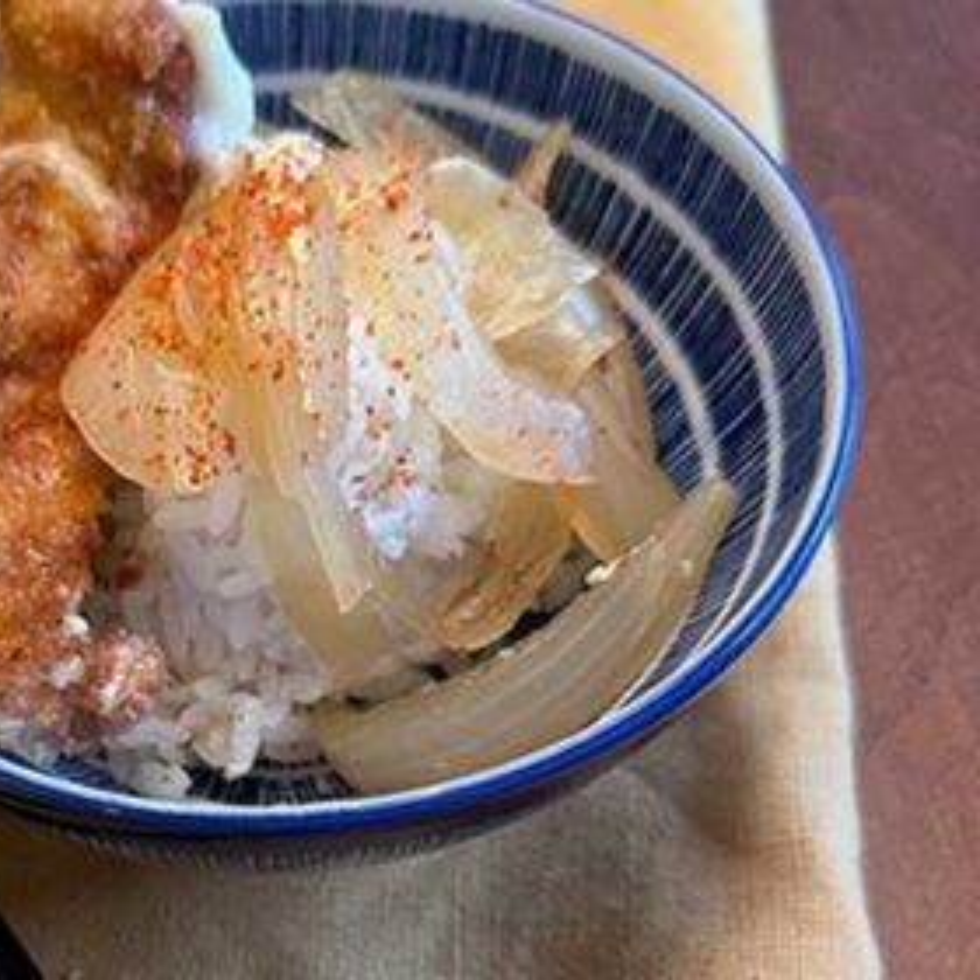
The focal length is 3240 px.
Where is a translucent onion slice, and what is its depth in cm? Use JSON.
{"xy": [295, 383], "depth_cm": 40.8}
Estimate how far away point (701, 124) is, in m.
0.438
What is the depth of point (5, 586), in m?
0.405
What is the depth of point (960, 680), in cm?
44.5
